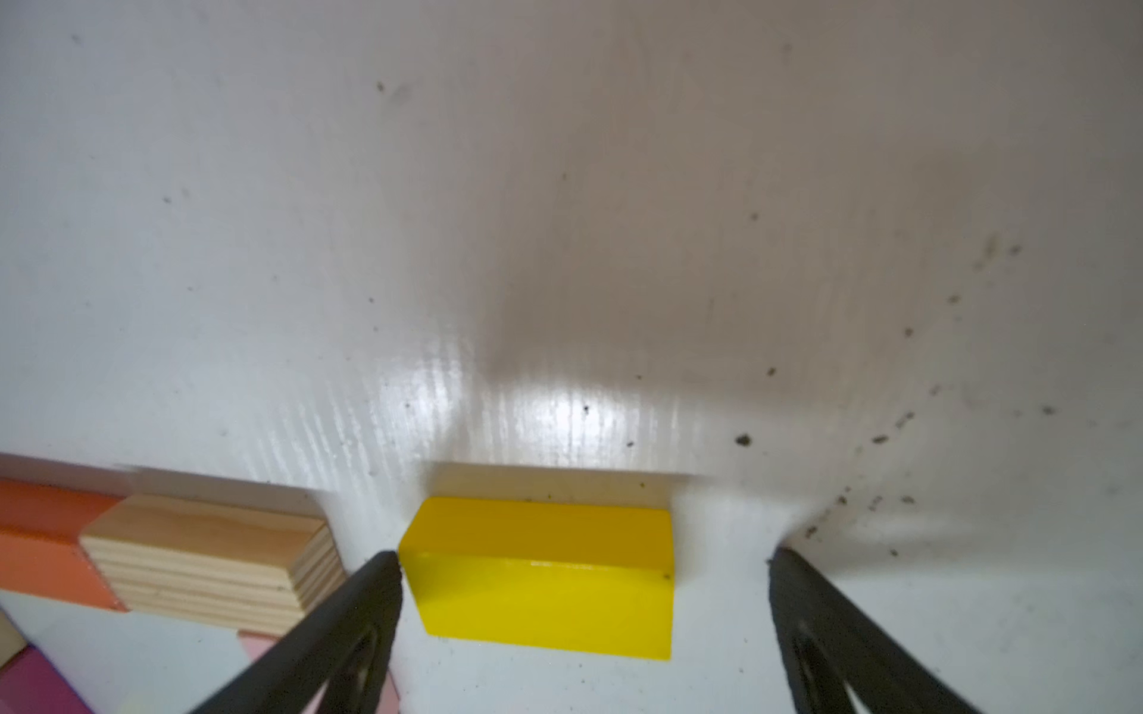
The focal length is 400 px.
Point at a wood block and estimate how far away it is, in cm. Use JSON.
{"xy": [212, 563], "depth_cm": 10.1}
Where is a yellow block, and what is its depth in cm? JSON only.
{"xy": [553, 576], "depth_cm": 8.4}
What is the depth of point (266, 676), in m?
0.06
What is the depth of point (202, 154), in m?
0.07
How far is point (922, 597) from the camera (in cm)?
9.7
